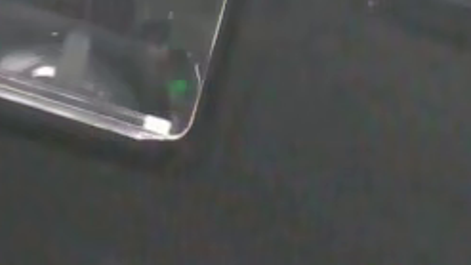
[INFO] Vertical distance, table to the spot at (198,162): 0 millimeters
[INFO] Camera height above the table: 306 millimeters
